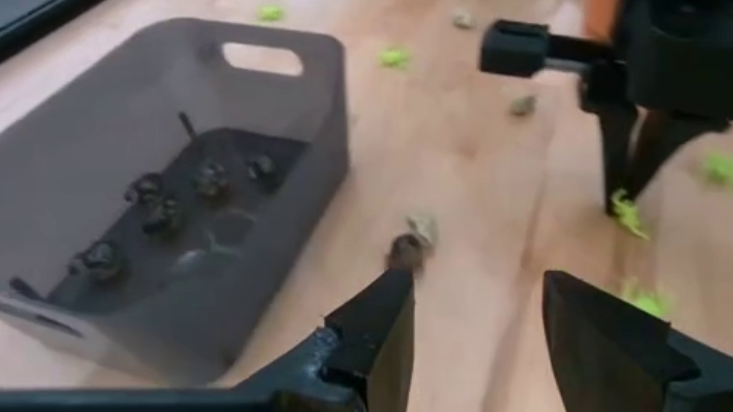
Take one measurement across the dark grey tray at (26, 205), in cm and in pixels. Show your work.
Actual size ≈ 15.3 cm
Opposite edges: (39, 105), (295, 255)
Size in pixels = √((295 − 39)² + (255 − 105)²) = 297 px
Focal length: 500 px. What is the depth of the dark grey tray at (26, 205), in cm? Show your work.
Depth = focal length × actual size ÷ size in pixels = 500 × 15.3 ÷ 297 = 25.8 cm
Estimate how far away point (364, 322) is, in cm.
7.6
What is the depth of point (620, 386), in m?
0.07
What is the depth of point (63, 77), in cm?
42.9
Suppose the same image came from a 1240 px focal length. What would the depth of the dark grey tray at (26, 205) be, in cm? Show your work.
Depth = focal length × actual size ÷ size in pixels = 1240 × 15.3 ÷ 297 = 63.9 cm
